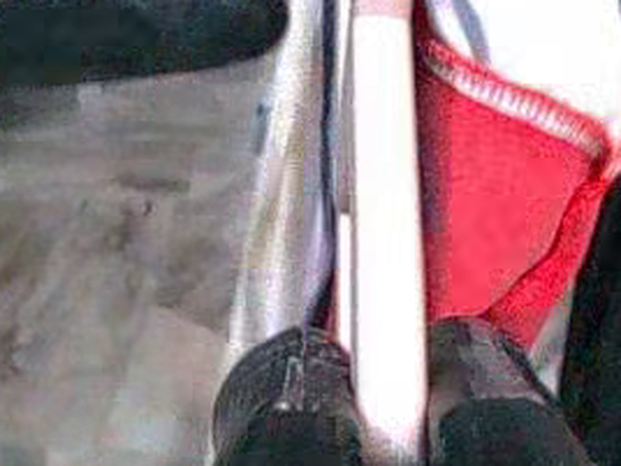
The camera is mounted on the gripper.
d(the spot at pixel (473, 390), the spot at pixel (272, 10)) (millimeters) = 128
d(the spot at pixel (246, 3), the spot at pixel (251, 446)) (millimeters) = 131
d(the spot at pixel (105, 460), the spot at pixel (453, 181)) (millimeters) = 1127
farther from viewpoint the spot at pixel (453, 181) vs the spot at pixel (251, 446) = spot at pixel (453, 181)
